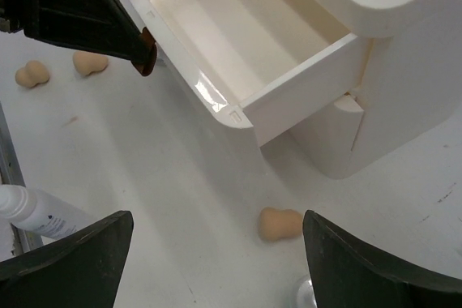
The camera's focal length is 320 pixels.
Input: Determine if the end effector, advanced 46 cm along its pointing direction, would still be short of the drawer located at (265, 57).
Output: Nope
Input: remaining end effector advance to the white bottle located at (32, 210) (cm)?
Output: It's 9.4 cm.
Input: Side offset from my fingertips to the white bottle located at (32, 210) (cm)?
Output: Should be 18.9 cm to the left.
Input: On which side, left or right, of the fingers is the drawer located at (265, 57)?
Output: Right, that's it.
